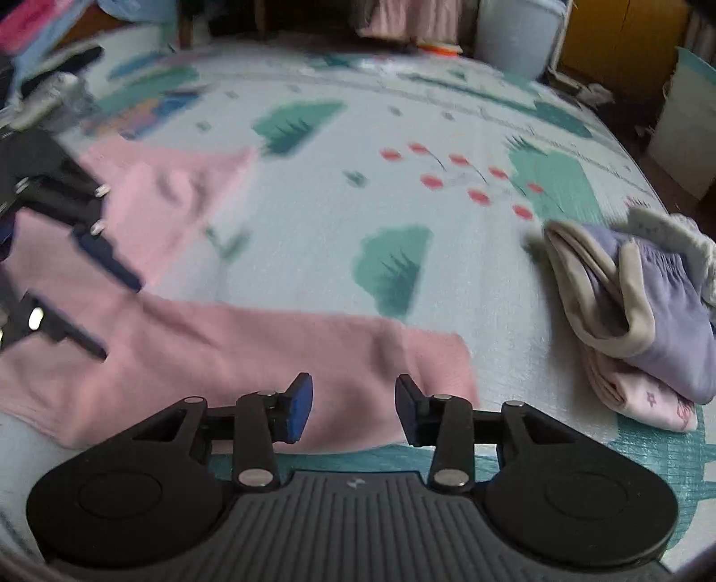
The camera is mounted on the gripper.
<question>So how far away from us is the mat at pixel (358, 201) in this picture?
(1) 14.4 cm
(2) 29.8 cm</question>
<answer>(2) 29.8 cm</answer>
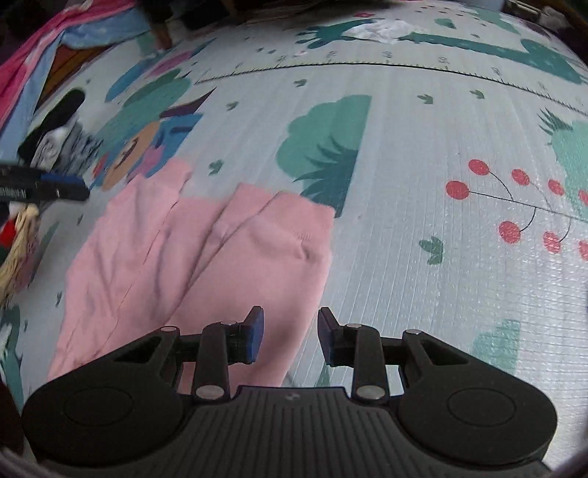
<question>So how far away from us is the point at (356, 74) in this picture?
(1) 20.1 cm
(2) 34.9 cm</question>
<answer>(2) 34.9 cm</answer>
